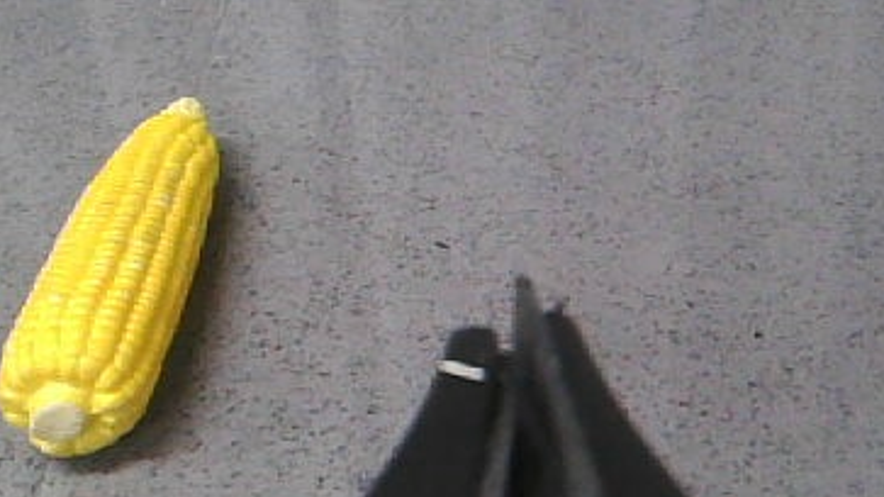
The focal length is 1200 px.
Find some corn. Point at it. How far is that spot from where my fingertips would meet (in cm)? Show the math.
Where the fingertips would meet: at (527, 415), depth ≈ 11.7 cm
Corn: at (91, 339), depth ≈ 36.5 cm
Ahead = object depth - fingertip depth = 36.5 - 11.7 = 24.8 cm
Right of the fingertips ≈ -12.6 cm
Down from the fingertips ≈ 4.5 cm
Total distance = √(ahead² + right² + down²) = √(24.8² + (-12.6)² + 4.5²) = 28.2 cm
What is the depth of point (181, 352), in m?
0.425
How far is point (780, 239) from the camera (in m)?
0.467
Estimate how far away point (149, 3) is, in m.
0.657
